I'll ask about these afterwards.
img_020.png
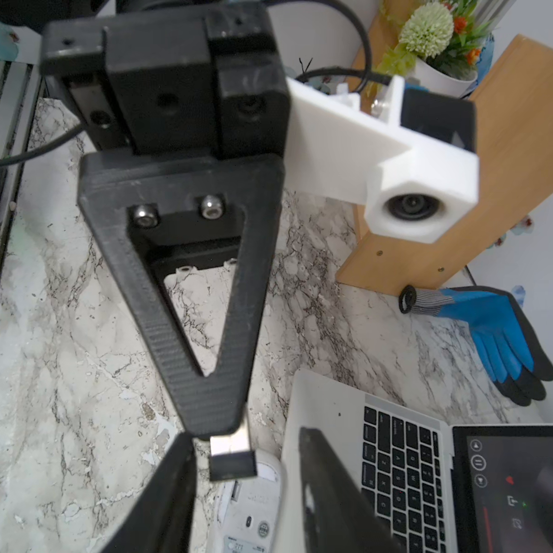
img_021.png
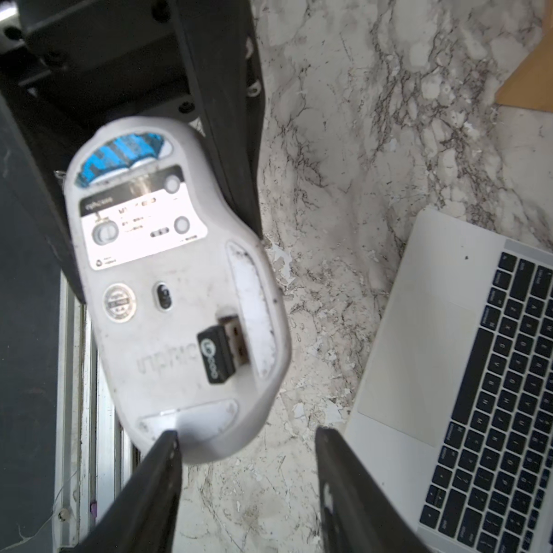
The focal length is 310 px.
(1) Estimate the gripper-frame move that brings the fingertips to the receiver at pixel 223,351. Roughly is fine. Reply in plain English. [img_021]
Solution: To get to the receiver at pixel 223,351: 0.01 m left, 0.03 m up and 0.00 m forward.
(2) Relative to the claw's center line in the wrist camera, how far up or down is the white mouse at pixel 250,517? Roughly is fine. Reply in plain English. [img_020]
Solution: The white mouse at pixel 250,517 is 0.22 m down.
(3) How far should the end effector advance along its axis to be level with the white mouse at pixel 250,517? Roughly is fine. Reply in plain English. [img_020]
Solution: The white mouse at pixel 250,517 is 0.09 m ahead.
